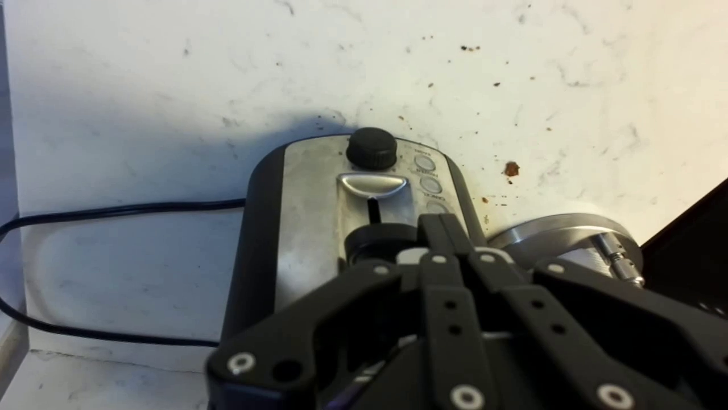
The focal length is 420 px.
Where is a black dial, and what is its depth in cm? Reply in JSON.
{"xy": [372, 143], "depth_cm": 22.3}
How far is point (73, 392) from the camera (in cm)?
39.5
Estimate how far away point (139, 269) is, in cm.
33.6
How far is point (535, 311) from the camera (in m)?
0.096
